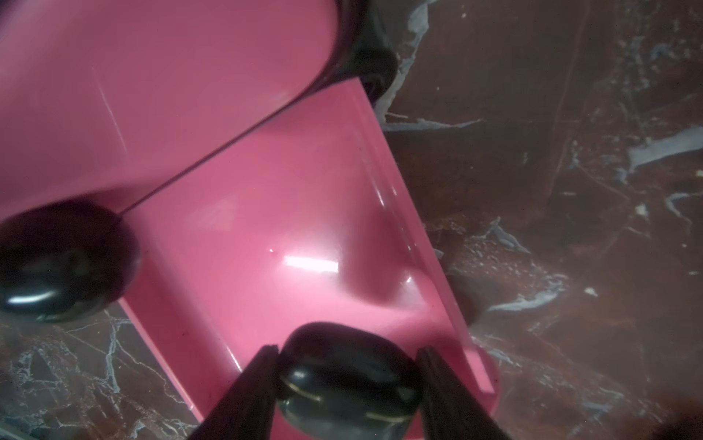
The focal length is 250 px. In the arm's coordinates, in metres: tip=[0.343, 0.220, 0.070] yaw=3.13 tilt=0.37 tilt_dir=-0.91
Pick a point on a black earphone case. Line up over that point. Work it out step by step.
Black earphone case: pixel (346, 385)
Spot straight below the gripper: (346, 357)
Error right in the image ≈ 0.003 m
Error up in the image ≈ 0.001 m
Image right, in the arm's axes = (cos(yaw), sin(yaw)) = (cos(3.13), sin(3.13)) = (-1.000, 0.012)
Image up, in the arm's axes = (-sin(yaw), cos(yaw)) = (-0.012, -1.000)
Move = error right × image right + error up × image up = 0.003 × (-1.000, 0.012) + 0.001 × (-0.012, -1.000) = (-0.003, -0.001) m
New position = tip + move = (0.343, 0.220) + (-0.003, -0.001) = (0.340, 0.219) m
Length of the move = √((-0.003)² + (-0.001)²) = 0.003 m
Lined up before the move (within 0.02 m)? 0.003 < 0.02, so yes
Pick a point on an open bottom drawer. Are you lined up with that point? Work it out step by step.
Open bottom drawer: pixel (266, 236)
Spot straight below the gripper: (346, 357)
Error right in the image ≈ -0.060 m
Error up in the image ≈ 0.029 m
Image right, in the arm's axes = (cos(yaw), sin(yaw)) = (cos(3.13), sin(3.13)) = (-1.000, 0.012)
Image up, in the arm's axes = (-sin(yaw), cos(yaw)) = (-0.012, -1.000)
Move = error right × image right + error up × image up = -0.060 × (-1.000, 0.012) + 0.029 × (-0.012, -1.000) = (0.060, -0.030) m
New position = tip + move = (0.343, 0.220) + (0.060, -0.030) = (0.403, 0.190) m
Length of the move = √(0.060² + (-0.030)²) = 0.067 m
Lined up (within 0.02 m)? 0.067 ≥ 0.02, so no
